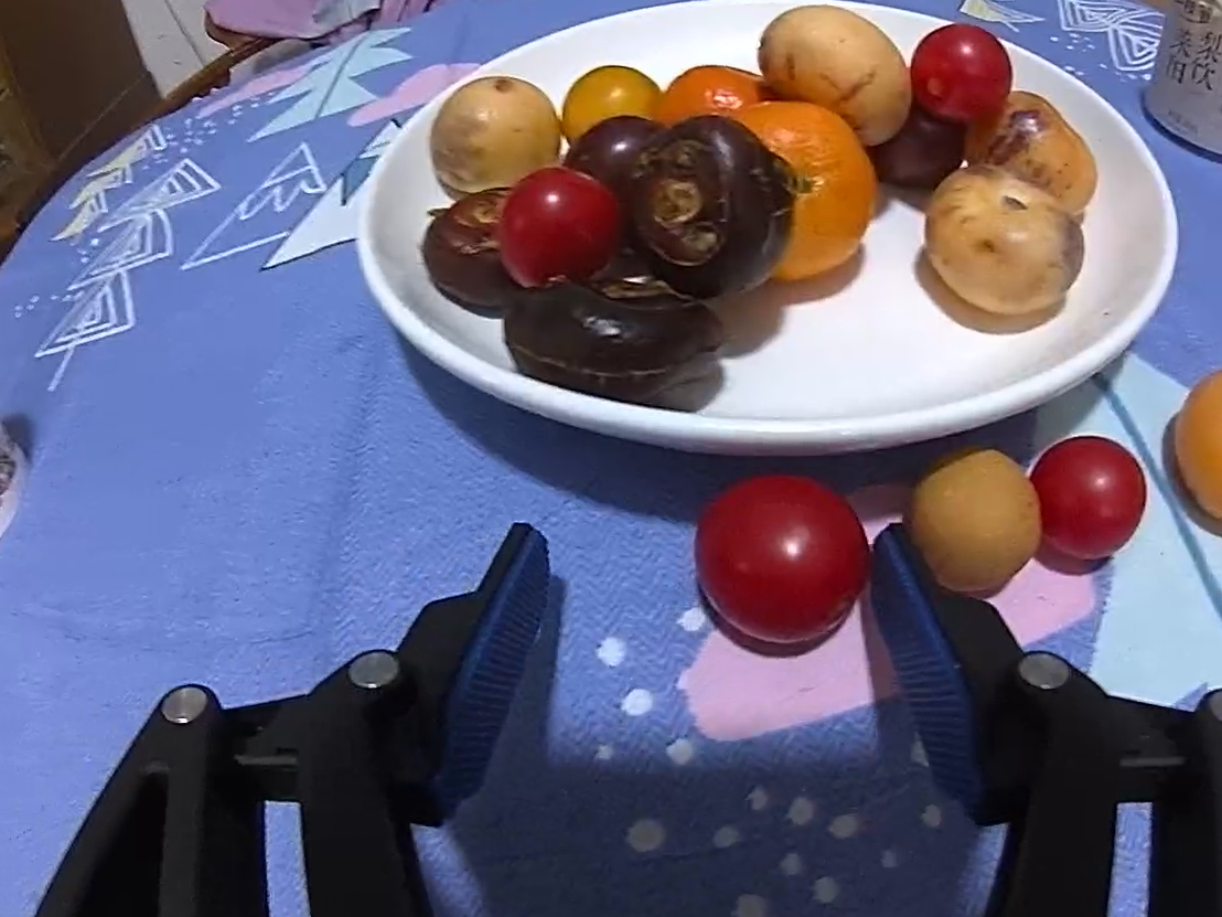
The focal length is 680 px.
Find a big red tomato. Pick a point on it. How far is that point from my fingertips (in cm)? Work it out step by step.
Where the fingertips would meet: at (705, 548), depth ≈ 13.1 cm
Big red tomato: at (781, 557), depth ≈ 11.0 cm
Forward = object depth − fingertip depth = 11.0 − 13.1 = -2.1 cm
Right of the fingertips ≈ 1.3 cm
Down from the fingertips ≈ -0.4 cm
Distance = √(forward² + right² + down²) = √((-2.1)² + 1.3² + (-0.4)²) = 2.5 cm
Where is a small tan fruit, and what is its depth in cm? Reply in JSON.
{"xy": [974, 519], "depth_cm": 11.8}
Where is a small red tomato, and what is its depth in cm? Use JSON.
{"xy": [1087, 494], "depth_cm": 12.0}
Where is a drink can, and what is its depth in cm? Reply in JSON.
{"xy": [1217, 59], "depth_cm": 21.5}
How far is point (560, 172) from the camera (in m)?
0.15
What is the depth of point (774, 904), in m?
0.09
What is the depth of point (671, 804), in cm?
10.6
